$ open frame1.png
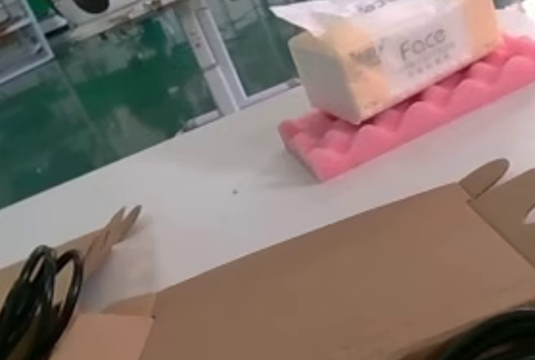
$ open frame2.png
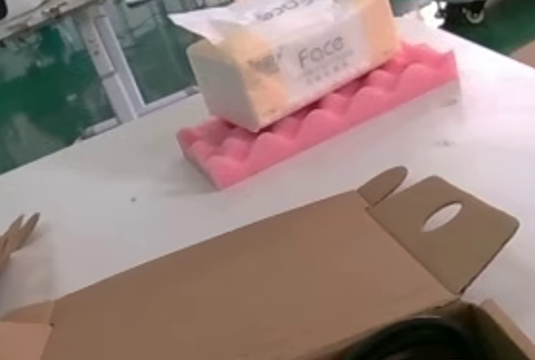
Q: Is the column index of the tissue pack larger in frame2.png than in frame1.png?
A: no
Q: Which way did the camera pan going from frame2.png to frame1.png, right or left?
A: left
